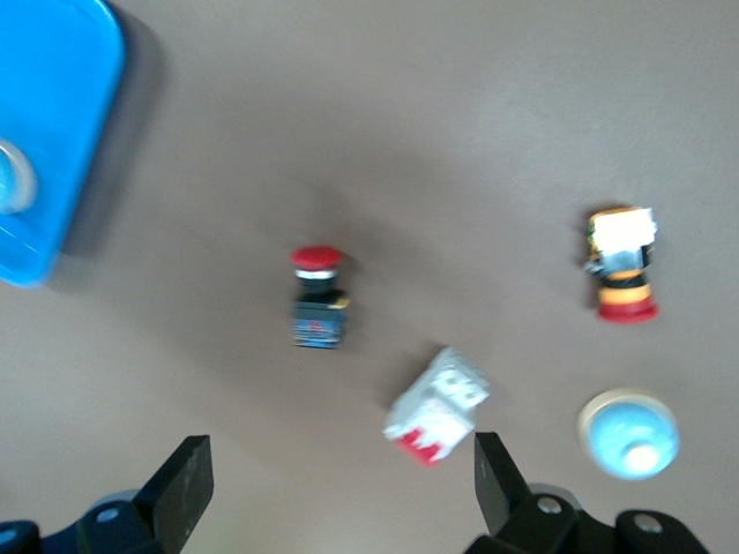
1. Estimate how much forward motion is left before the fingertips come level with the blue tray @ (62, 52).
226 mm.
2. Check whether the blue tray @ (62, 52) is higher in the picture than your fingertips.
Yes.
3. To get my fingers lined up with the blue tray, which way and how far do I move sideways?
239 mm left.
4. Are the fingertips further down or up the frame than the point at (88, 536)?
Up.
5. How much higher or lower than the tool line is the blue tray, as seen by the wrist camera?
220 mm up.
